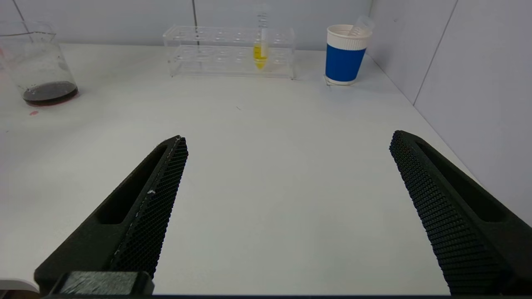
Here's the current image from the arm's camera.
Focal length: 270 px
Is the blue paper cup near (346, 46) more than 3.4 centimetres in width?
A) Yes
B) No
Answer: A
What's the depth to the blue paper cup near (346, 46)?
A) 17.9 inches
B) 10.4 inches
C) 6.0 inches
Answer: A
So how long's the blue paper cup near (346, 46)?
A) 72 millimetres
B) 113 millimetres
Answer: B
